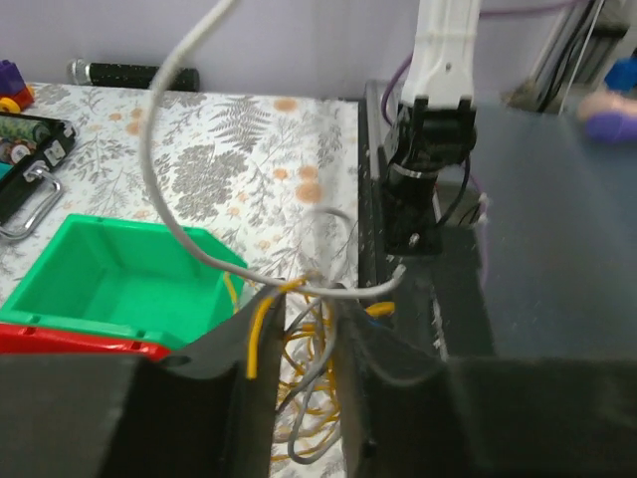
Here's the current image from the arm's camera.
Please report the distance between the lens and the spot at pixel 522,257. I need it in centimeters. 47.1 centimeters
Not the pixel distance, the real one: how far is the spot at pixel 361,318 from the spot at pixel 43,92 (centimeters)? 79.0 centimeters
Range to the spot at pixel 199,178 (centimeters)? 54.1 centimeters
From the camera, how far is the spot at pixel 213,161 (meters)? 0.564 meters
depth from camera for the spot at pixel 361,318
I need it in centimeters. 10.3 centimeters
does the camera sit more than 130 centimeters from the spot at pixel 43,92 no
